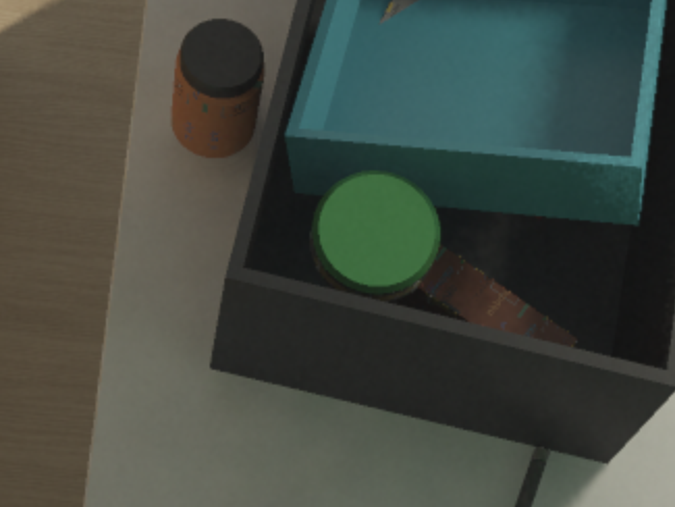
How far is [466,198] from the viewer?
1155 mm

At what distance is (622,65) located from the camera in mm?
1233

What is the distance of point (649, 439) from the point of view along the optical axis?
125.6cm

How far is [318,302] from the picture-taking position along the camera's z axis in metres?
1.085

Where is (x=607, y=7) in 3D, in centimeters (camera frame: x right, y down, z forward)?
(20.3, -18.5, 127.4)

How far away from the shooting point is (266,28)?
1356mm

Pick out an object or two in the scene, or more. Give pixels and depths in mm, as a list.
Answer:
- jar (217, 88): 1206 mm

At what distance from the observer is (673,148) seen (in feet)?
4.052

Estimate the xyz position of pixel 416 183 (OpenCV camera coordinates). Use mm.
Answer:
(54, -47, 1154)

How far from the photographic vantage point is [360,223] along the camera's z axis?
3.674 ft

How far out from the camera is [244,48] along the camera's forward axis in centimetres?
122.1
